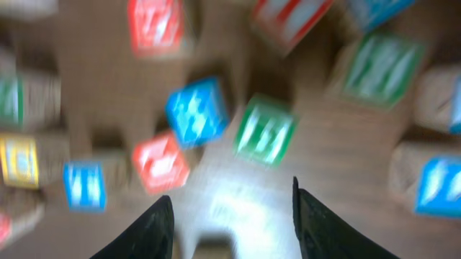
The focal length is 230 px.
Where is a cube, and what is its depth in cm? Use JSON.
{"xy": [197, 118], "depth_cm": 13.6}
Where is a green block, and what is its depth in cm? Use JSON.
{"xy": [386, 60], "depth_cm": 11.5}
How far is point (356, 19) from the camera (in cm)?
11.9
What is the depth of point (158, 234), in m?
0.078
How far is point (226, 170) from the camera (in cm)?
17.3
